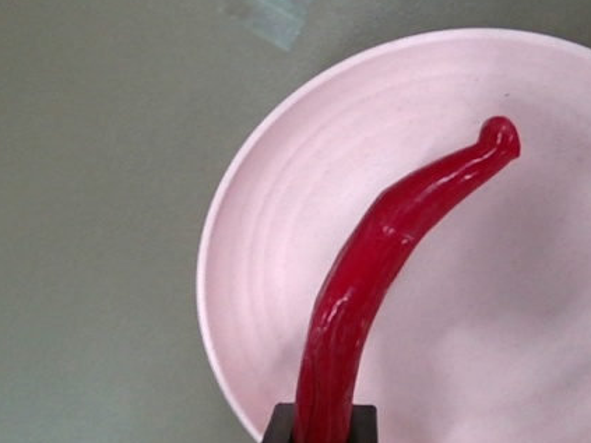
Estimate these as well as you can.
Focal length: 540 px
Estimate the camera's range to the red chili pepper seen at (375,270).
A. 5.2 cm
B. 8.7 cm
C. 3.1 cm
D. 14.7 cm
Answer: D
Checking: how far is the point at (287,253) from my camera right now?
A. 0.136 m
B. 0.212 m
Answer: B
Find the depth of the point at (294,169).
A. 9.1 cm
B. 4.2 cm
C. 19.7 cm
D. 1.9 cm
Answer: C
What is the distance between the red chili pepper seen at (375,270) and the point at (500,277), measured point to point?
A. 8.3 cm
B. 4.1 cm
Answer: A
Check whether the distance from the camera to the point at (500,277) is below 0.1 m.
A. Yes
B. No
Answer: B
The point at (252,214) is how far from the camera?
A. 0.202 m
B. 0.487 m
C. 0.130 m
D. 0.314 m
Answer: A
